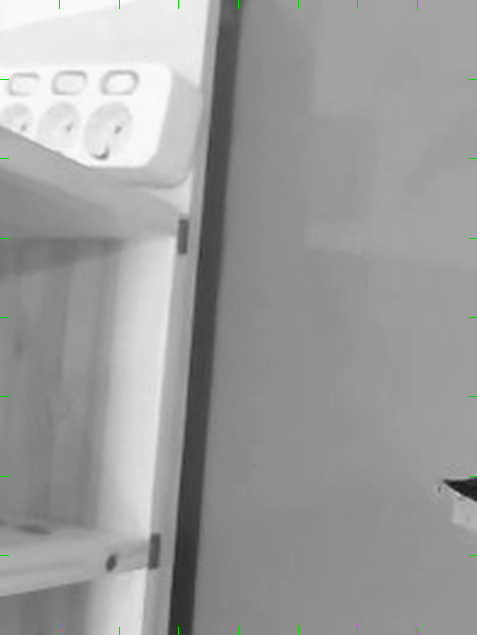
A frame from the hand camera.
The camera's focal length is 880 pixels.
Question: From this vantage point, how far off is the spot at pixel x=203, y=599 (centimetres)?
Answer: 56.1 centimetres

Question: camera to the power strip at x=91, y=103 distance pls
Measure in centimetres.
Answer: 54.4 centimetres

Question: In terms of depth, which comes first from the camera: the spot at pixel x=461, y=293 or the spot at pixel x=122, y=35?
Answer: the spot at pixel x=461, y=293

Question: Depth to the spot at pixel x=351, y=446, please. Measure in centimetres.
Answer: 53.1 centimetres

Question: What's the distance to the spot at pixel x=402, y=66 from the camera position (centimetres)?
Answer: 54.6 centimetres

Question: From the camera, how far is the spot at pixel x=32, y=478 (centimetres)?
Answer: 54.9 centimetres

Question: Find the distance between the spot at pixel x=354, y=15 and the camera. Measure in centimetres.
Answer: 56.8 centimetres

